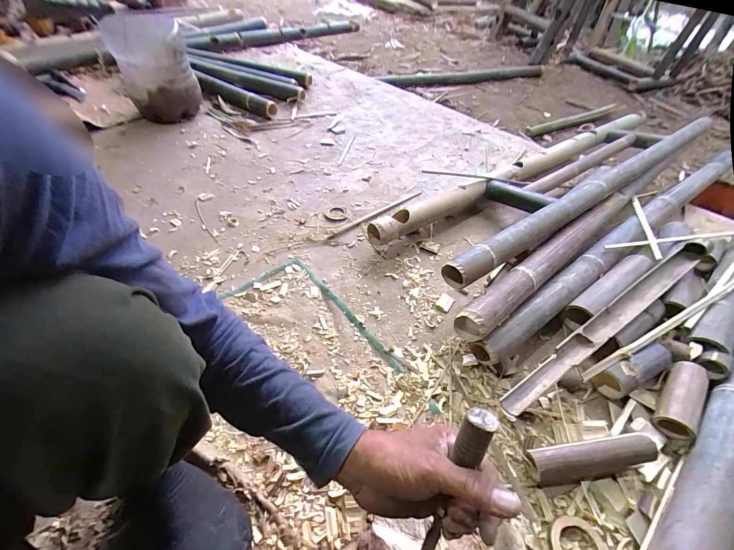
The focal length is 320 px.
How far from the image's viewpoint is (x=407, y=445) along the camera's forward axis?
10.98 inches

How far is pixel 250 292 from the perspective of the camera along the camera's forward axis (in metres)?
0.710

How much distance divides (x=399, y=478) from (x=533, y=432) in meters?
0.402

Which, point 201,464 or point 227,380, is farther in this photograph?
point 201,464

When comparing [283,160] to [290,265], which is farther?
[283,160]

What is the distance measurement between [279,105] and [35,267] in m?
1.352

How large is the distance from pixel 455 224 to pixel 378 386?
0.554 m

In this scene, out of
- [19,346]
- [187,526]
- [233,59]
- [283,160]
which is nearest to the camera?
[19,346]

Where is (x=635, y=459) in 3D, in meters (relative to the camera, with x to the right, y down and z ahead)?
(0.419, 0.288, 0.499)

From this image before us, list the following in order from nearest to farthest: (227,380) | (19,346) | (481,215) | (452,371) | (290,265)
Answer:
(19,346) < (227,380) < (452,371) < (290,265) < (481,215)

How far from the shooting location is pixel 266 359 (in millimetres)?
328

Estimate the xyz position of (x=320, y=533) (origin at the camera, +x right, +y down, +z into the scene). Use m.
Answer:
(-0.065, 0.359, 0.444)

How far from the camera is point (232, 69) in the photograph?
4.691ft

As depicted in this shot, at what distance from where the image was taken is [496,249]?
64.9 centimetres

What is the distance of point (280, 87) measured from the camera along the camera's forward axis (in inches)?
50.45

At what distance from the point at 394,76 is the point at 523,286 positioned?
5.665 feet

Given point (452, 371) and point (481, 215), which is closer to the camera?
point (452, 371)

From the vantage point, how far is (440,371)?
61.9 cm

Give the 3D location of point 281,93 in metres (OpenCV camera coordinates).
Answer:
(-0.345, -0.738, 1.298)

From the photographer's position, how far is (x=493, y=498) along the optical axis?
24.1cm

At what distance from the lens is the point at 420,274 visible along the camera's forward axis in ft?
2.554

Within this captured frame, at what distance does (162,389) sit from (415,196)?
0.896 metres

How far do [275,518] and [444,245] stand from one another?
67.5 centimetres
